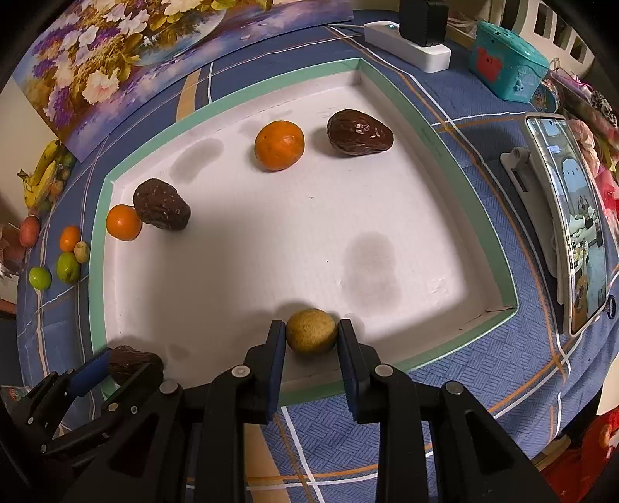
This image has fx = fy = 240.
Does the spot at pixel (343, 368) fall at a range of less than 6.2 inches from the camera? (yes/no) yes
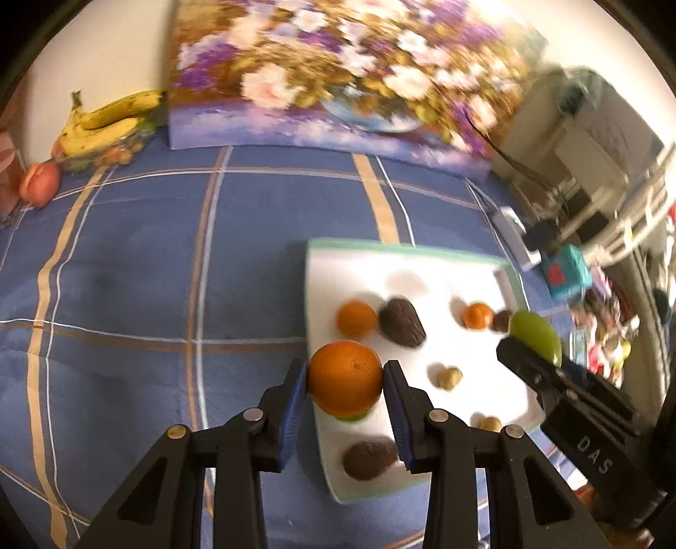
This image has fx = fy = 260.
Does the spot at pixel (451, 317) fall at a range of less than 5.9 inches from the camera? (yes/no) no
